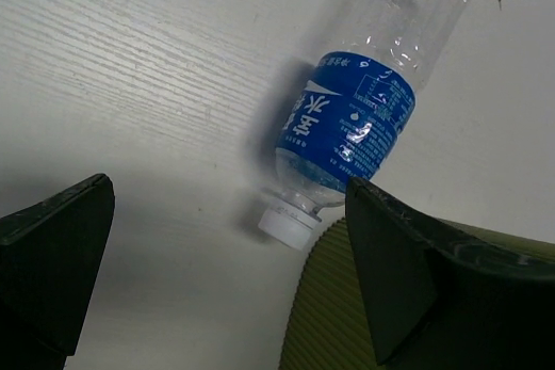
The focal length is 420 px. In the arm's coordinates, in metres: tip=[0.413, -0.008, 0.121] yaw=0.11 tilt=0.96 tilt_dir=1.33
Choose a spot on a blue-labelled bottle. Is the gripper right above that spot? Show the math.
Blue-labelled bottle: at (351, 113)
Spot straight below the gripper: (156, 165)
Error right in the picture ≈ 0.092 m
Error up in the picture ≈ 0.029 m
Picture right, in the arm's axes = (cos(yaw), sin(yaw)) = (cos(0.11), sin(0.11)) = (0.994, 0.110)
Picture up, in the arm's axes = (-sin(yaw), cos(yaw)) = (-0.110, 0.994)
Move = error right * picture right + error up * picture up = 0.092 * (0.994, 0.110) + 0.029 * (-0.110, 0.994) = (0.088, 0.039) m
Target = tip + move = (0.413, -0.008) + (0.088, 0.039) = (0.501, 0.031) m
Distance to move = sqrt(0.088^2 + 0.039^2) = 0.096 m
Lined up (within 0.02 m)? 0.096 >= 0.02, so no
